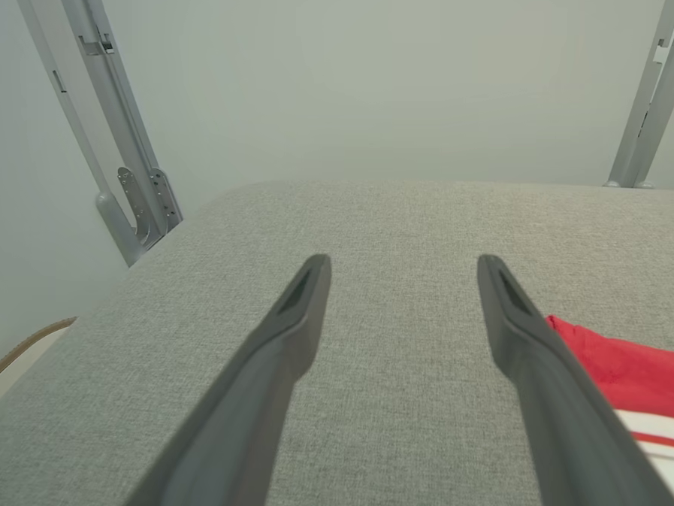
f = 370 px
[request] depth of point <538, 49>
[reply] about 57.3 centimeters
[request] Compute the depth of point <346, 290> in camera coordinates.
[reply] about 27.9 centimeters
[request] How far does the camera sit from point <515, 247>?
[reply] about 29.4 centimeters
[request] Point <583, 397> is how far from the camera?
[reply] about 5.9 centimeters
